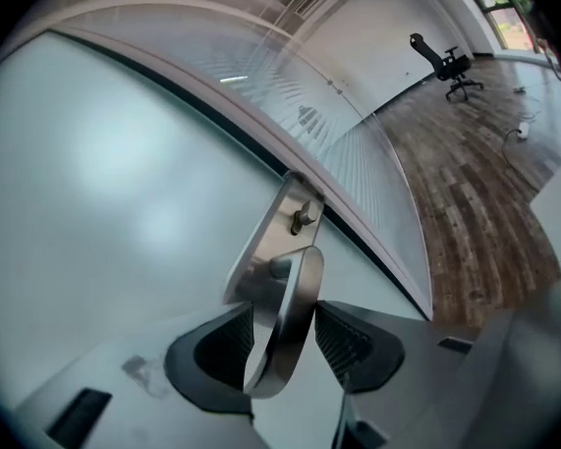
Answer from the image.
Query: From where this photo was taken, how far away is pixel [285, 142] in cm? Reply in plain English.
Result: The depth is 21.1 centimeters.
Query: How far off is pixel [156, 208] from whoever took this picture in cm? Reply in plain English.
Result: That's 12.3 centimeters.
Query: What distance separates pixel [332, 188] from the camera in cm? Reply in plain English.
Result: Pixel [332, 188] sits about 23.9 centimeters away.
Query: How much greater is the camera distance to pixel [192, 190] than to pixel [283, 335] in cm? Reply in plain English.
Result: Approximately 7.2 centimeters.
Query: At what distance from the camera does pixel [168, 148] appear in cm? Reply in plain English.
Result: That's 14.4 centimeters.
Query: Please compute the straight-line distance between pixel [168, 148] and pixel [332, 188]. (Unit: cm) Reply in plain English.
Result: About 24.3 centimeters, straight-line.
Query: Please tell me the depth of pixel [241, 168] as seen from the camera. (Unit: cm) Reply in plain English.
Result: 18.9 centimeters, roughly.
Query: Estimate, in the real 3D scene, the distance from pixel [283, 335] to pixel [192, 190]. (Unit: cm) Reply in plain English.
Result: Best guess: 16.0 centimeters.
